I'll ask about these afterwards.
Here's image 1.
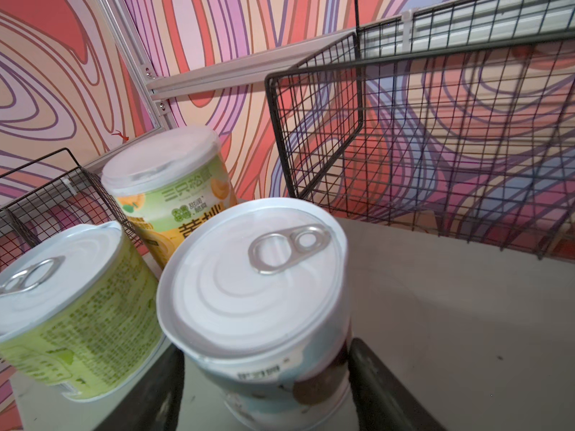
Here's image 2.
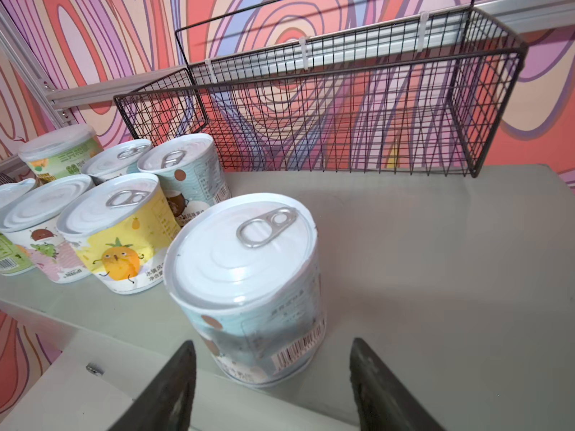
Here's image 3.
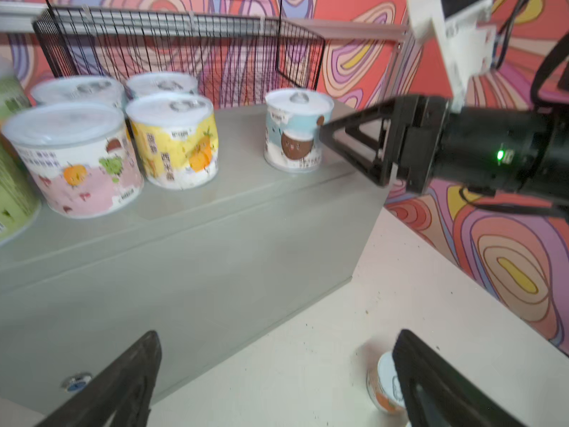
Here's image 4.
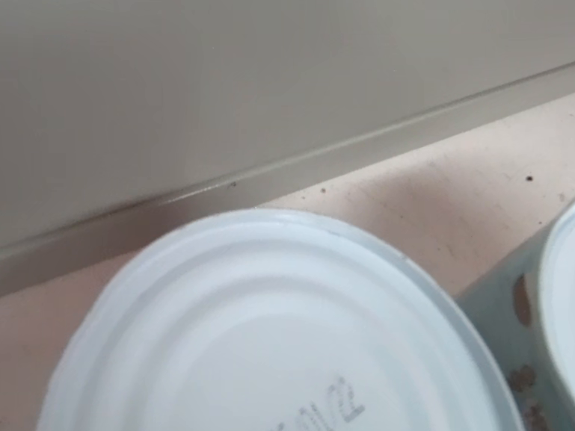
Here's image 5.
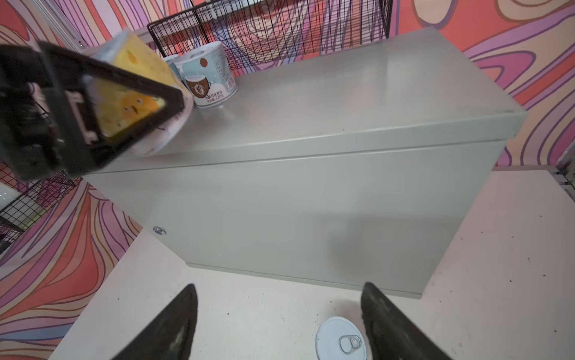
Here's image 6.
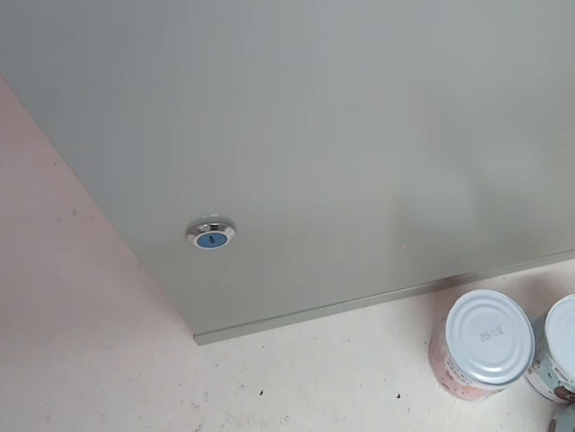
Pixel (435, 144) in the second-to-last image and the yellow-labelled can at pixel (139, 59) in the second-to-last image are 0.235 metres apart.
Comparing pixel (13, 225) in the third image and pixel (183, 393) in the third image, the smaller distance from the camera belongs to pixel (13, 225) in the third image.
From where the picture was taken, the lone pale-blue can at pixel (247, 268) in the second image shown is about 0.103 metres away.
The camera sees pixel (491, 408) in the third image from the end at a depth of 0.088 metres.
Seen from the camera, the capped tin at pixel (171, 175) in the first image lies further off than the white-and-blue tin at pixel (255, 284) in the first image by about 0.048 metres.
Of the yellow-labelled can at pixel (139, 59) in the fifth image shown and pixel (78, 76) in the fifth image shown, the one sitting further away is the yellow-labelled can at pixel (139, 59) in the fifth image shown.
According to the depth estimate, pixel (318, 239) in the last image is 0.302 metres from the camera.
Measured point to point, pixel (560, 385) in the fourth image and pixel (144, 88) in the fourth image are 0.091 metres apart.
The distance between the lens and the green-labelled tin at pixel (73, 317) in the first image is 0.098 metres.
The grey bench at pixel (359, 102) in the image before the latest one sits 0.195 metres from the camera.
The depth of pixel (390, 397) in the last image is 0.385 metres.
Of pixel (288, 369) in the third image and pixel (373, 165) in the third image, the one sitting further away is pixel (288, 369) in the third image.
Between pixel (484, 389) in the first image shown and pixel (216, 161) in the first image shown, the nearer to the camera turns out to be pixel (484, 389) in the first image shown.
